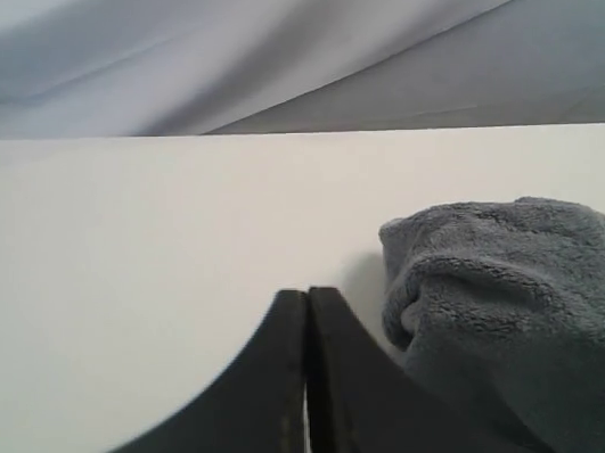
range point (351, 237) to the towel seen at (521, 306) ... 0.238 meters.
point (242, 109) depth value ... 1.200 meters.
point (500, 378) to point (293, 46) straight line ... 0.950 meters.
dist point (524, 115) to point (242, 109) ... 0.588 meters.
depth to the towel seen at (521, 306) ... 0.271 meters.
